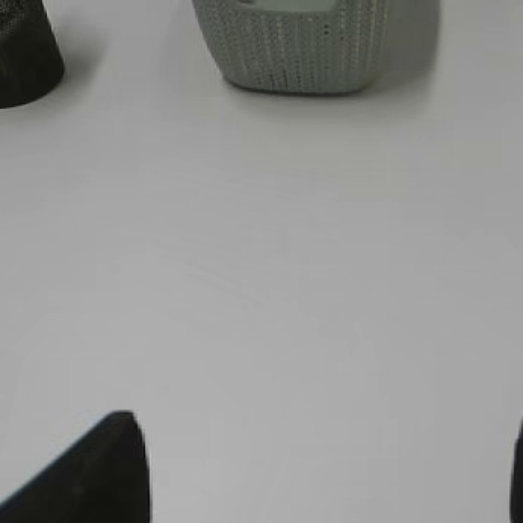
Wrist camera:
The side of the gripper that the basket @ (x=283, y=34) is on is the left.
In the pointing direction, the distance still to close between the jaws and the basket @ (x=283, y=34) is 42.4 centimeters.
